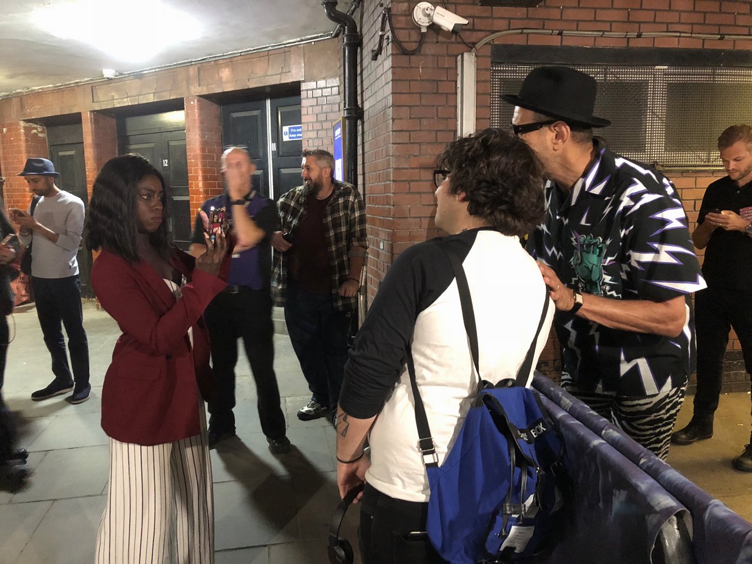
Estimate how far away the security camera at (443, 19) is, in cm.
346.7
